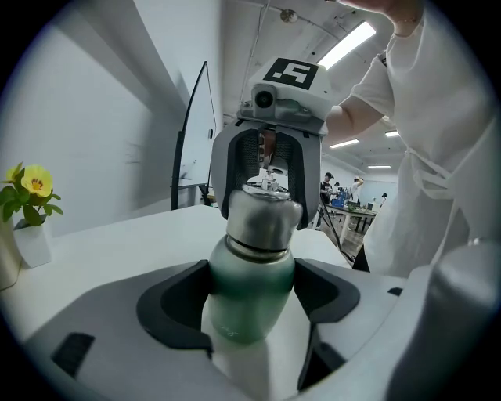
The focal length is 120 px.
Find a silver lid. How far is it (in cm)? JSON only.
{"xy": [265, 214], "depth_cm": 7.6}
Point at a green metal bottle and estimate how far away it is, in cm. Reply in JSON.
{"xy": [249, 294], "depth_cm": 7.7}
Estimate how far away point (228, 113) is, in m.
3.361
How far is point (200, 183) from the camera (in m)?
1.240
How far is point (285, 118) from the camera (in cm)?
10.9
